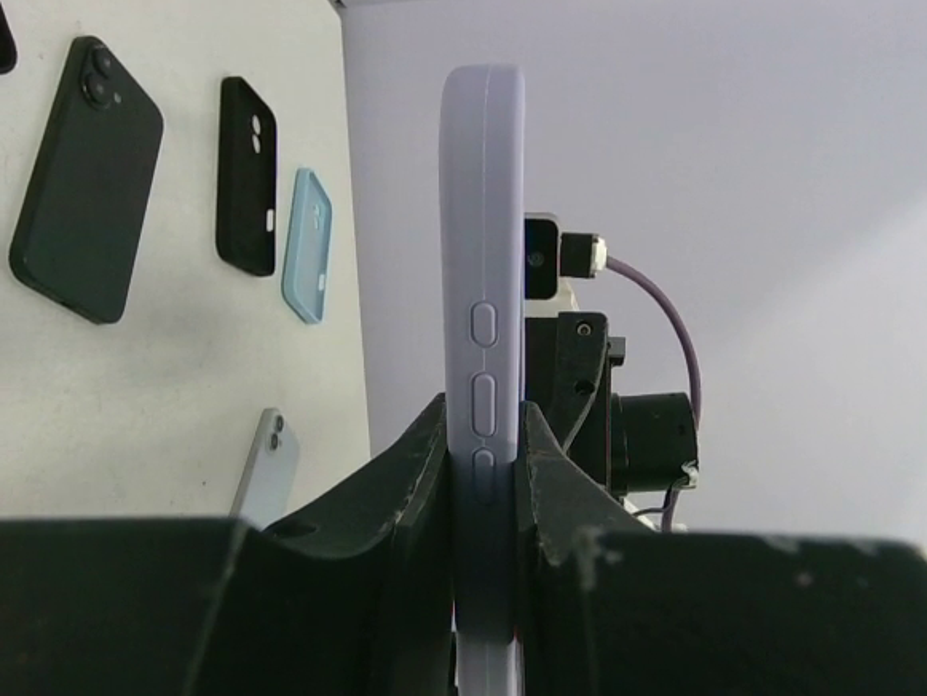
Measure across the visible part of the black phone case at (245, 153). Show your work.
True size ≈ 15.7 cm
Edges: (245, 82), (245, 272)
Size in pixels = 272 - 82 = 190 px
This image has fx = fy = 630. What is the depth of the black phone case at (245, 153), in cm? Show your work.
Depth = focal length * true size / size in pixels = 630 * 15.7 / 190 = 52.1 cm
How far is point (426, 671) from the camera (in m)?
0.091
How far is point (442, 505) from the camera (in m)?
0.103
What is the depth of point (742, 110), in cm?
83.9
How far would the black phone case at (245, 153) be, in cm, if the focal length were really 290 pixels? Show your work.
Depth = focal length * true size / size in pixels = 290 * 15.7 / 190 = 24.0 cm
